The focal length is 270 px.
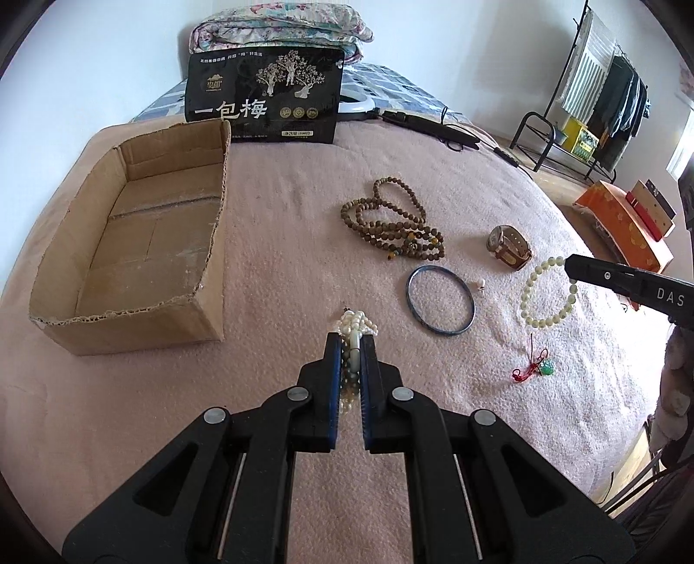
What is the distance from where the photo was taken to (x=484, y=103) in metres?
1.512

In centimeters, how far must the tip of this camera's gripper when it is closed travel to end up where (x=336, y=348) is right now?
2.5

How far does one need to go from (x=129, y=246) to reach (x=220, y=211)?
137 mm

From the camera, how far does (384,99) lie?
25.36 inches

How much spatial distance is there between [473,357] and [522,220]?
0.869 ft

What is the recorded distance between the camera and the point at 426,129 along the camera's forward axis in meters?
0.466

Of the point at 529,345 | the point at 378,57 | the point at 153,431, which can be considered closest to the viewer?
the point at 153,431

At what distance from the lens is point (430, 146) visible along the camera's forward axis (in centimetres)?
43.8

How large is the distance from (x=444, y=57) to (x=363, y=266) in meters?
1.805

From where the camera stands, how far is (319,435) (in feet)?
0.215

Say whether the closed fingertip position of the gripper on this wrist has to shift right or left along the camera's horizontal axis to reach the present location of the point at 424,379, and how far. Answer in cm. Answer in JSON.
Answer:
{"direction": "right", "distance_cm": 5.5}

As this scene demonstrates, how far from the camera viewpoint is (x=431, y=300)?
0.223 metres

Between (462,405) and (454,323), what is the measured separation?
0.231 feet

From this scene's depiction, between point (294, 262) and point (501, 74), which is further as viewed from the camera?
point (501, 74)

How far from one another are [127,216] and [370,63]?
5.260 feet

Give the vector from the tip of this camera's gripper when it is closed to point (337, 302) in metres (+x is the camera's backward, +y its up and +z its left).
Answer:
(-0.076, 0.013, 0.008)

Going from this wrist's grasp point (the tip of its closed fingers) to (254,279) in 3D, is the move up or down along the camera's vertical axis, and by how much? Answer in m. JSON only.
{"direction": "up", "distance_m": 0.030}

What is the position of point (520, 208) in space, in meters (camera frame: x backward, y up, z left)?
(-0.360, 0.107, -0.280)

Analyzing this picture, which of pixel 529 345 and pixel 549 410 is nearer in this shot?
pixel 549 410

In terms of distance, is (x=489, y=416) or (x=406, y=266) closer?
(x=489, y=416)

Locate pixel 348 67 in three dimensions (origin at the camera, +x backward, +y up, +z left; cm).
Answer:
(-92.0, 90.6, 0.1)

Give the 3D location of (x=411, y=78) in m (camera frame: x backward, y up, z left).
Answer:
(-1.342, 1.250, -0.406)

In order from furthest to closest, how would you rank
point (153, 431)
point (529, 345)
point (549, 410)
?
1. point (529, 345)
2. point (549, 410)
3. point (153, 431)

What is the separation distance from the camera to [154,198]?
240 millimetres

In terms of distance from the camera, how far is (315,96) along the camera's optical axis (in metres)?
0.318

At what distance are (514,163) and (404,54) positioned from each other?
129.5 cm

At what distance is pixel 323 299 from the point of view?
0.206 m
